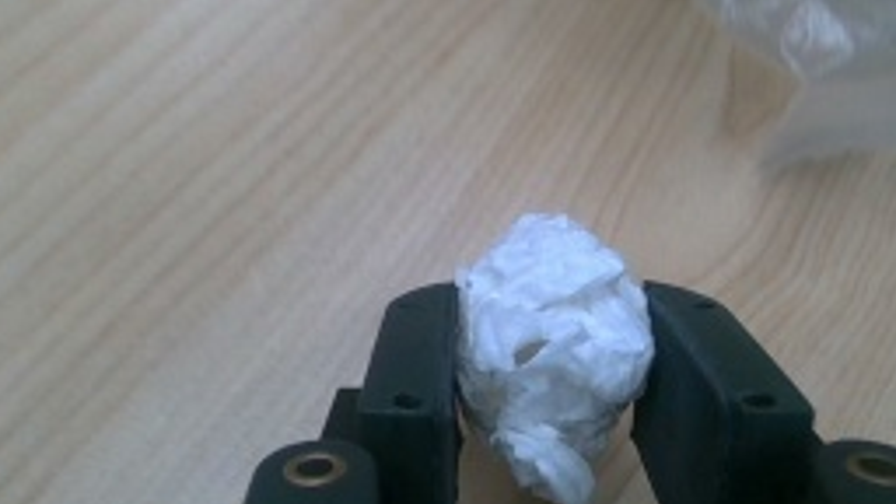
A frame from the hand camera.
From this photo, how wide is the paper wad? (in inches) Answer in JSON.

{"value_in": 0.9}

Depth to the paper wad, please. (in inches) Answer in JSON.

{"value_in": 3.5}

